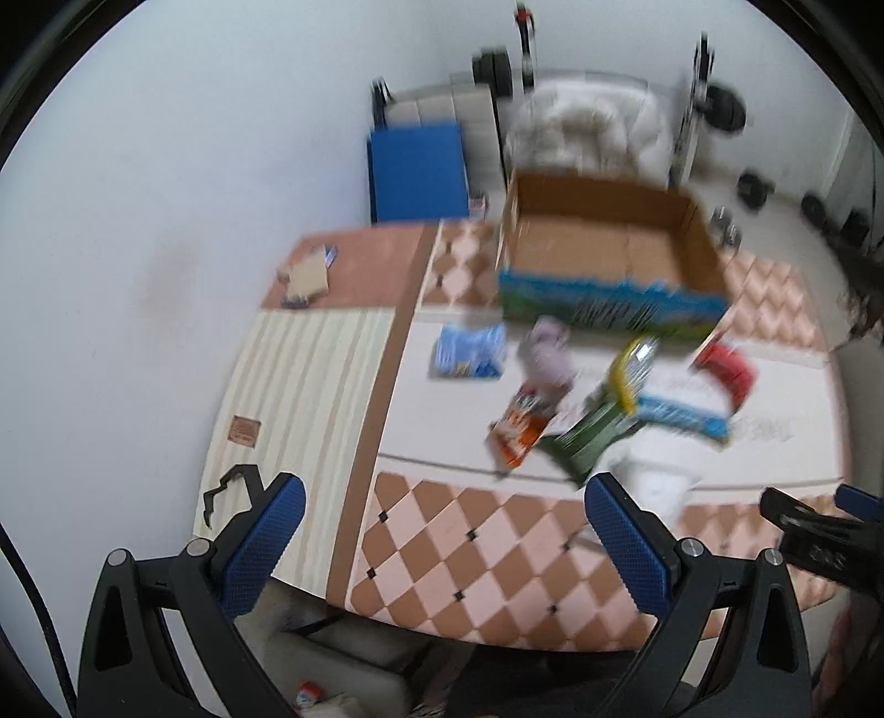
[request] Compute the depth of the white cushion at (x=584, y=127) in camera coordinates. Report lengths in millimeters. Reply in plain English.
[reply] In this image, the depth of the white cushion at (x=584, y=127) is roughly 806 millimeters.
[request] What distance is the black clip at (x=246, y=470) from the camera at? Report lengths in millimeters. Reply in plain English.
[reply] In this image, the depth of the black clip at (x=246, y=470) is roughly 499 millimeters.
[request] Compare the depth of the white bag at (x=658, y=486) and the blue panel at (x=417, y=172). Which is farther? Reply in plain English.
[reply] Ranking the white bag at (x=658, y=486) and the blue panel at (x=417, y=172) by depth, the farther comes out as the blue panel.
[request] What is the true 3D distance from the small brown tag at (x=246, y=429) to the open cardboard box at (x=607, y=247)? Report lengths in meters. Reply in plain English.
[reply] The direct distance between the small brown tag at (x=246, y=429) and the open cardboard box at (x=607, y=247) works out to 0.76 meters.
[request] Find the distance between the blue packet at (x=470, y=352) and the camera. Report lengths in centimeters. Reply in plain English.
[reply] The distance from the camera to the blue packet at (x=470, y=352) is 49 centimeters.
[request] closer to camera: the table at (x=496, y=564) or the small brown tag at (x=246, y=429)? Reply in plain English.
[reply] Between the table at (x=496, y=564) and the small brown tag at (x=246, y=429), the one more in the foreground is the table.
